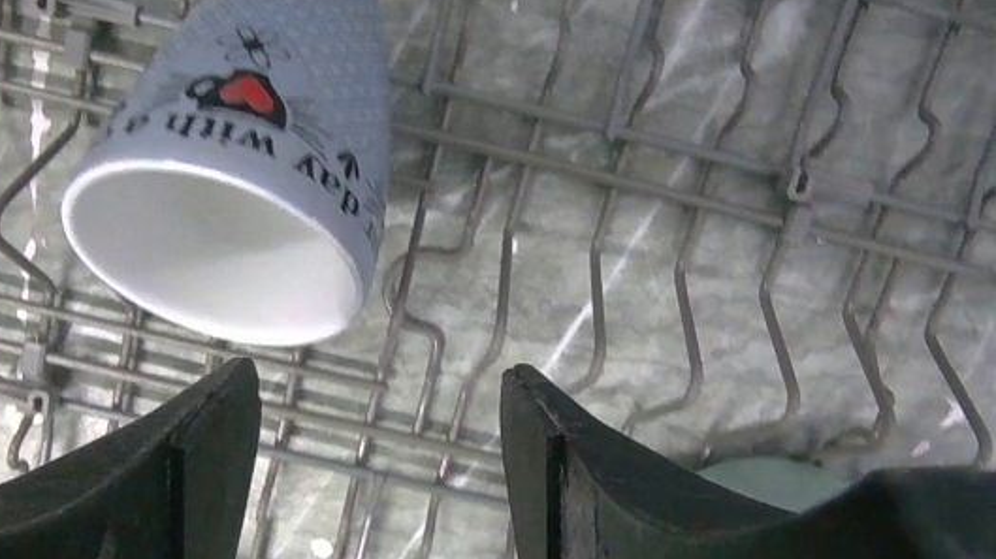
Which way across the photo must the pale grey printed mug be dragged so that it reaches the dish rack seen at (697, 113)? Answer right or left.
right
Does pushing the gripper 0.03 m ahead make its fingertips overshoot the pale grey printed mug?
No.
